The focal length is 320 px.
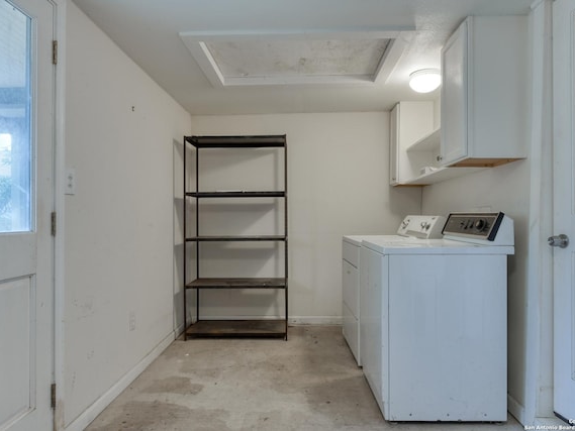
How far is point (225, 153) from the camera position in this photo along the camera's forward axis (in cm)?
318

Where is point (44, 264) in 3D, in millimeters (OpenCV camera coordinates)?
(-1036, 212, 1390)

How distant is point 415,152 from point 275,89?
4.39ft

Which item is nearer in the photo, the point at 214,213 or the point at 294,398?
the point at 294,398

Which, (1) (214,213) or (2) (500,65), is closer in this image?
(2) (500,65)

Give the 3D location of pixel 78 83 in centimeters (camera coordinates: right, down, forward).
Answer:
(-101, -64, 158)

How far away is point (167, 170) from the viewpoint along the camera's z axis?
2.64 meters

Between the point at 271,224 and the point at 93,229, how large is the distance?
5.55 feet

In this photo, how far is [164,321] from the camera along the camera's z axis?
2556 mm

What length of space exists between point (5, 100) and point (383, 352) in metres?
1.97

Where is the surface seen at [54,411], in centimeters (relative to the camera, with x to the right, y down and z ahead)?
(-102, 85, 142)

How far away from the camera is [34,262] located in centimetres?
134

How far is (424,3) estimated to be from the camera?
153cm

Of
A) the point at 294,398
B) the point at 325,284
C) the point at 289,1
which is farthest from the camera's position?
the point at 325,284

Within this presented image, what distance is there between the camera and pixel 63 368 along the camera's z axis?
57.5 inches

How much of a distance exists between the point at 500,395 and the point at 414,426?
448 mm

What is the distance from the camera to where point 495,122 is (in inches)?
65.2

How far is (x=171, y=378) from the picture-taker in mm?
2107

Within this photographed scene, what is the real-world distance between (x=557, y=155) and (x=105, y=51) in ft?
7.73

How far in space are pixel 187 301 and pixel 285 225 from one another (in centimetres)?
119

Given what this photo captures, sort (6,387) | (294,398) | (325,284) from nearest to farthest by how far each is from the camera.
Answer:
(6,387) < (294,398) < (325,284)

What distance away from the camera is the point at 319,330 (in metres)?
2.98

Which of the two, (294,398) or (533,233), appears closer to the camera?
(533,233)
